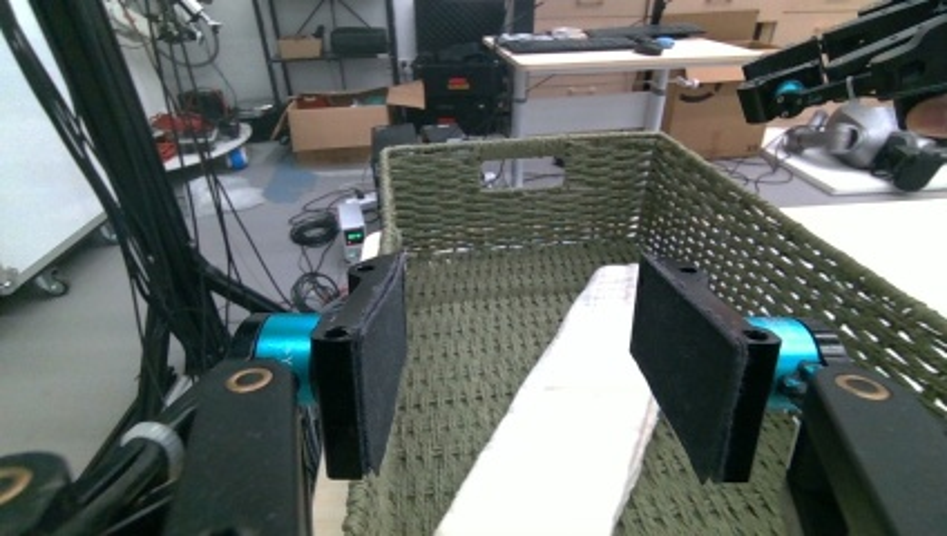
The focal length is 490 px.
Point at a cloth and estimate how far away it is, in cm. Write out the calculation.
Pixel: (570, 412)
Edges: (519, 390), (640, 461)
Apparent size = √((640 - 519)² + (461 - 390)²) = 140 px
Actual size ≈ 8.2 cm
Depth = focal length · actual size / apparent size = 490 · 8.2 / 140 = 28.7 cm
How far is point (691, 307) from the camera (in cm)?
8.3
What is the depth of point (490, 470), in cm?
26.5
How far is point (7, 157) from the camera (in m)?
1.628
